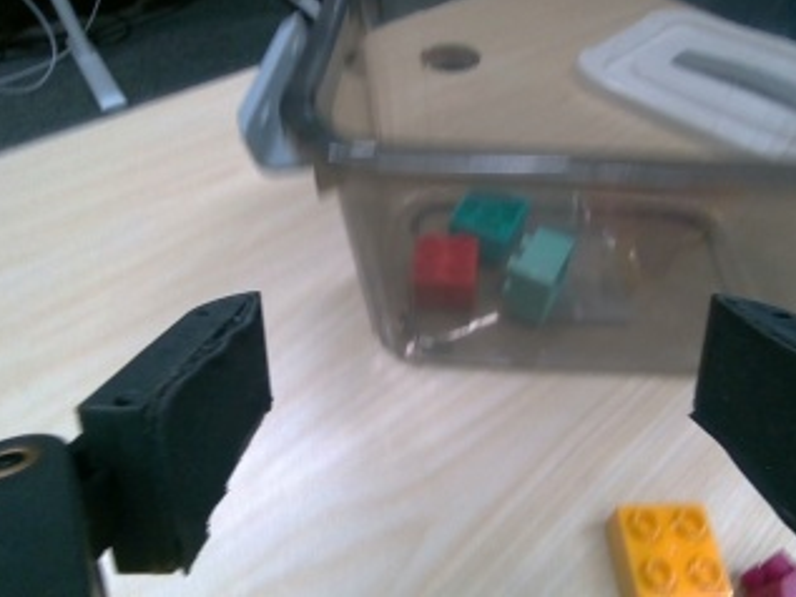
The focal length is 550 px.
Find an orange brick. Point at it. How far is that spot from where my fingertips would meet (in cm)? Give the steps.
Where the fingertips would meet: at (480, 332), depth ≈ 11.4 cm
Orange brick: at (661, 540), depth ≈ 18.8 cm
Ahead = object depth − fingertip depth = 18.8 − 11.4 = 7.4 cm
Right of the fingertips ≈ 6.9 cm
Down from the fingertips ≈ 7.7 cm
Total distance = √(ahead² + right² + down²) = √(7.4² + 6.9² + 7.7²) = 12.7 cm
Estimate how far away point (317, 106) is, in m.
0.165
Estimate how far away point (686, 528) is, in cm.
18.8
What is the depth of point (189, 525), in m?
0.070
